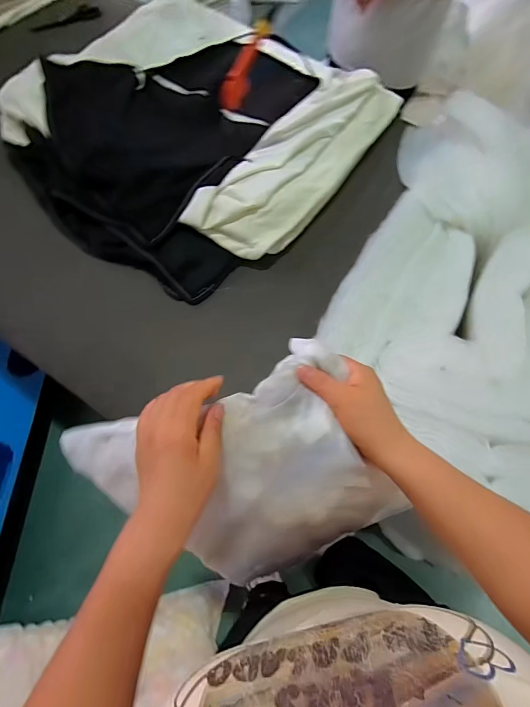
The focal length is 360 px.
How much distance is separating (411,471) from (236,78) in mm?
877

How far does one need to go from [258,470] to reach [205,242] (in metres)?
0.627

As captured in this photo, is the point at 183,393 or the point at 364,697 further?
the point at 183,393

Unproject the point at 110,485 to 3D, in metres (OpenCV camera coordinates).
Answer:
(-0.182, 0.156, 0.427)

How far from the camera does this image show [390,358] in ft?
2.413

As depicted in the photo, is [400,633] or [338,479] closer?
[400,633]

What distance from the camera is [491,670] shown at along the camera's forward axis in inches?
7.95

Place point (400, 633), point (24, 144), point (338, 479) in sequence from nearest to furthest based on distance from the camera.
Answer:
point (400, 633) < point (338, 479) < point (24, 144)

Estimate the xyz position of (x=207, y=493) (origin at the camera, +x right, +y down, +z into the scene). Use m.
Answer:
(-0.053, 0.128, 0.331)

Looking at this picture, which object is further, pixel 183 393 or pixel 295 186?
pixel 295 186

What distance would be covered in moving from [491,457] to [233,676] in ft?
1.773

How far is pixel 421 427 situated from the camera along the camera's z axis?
0.665 metres

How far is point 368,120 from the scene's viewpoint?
1.023 metres

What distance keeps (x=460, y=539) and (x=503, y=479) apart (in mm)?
330

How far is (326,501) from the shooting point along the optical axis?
1.284ft

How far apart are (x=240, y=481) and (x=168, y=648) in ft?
3.163

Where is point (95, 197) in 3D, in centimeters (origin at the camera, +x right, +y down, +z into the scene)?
(-39.4, -36.2, 83.7)

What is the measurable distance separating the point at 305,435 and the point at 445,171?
0.843 meters

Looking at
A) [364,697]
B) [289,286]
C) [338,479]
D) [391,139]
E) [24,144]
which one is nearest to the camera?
[364,697]

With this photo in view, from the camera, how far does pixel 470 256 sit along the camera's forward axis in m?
0.835

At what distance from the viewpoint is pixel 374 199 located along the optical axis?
37.59 inches

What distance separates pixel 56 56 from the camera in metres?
0.994

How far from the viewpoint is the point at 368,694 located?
8.07 inches
